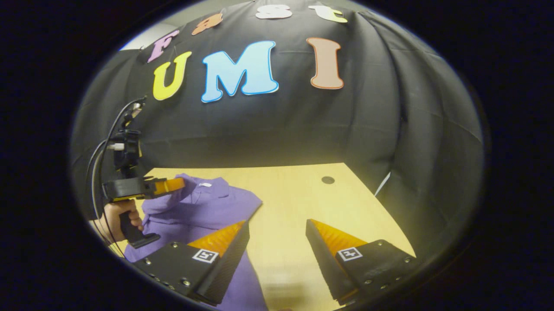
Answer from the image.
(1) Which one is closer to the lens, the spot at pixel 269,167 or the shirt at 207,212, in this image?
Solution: The spot at pixel 269,167 and the shirt at 207,212 differ in depth, and the closer of them is the shirt at 207,212.
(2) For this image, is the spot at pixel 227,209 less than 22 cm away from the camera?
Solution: No
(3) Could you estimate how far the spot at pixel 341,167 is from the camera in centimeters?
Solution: Seen from the camera, the spot at pixel 341,167 lies at a depth of 59.4 cm.
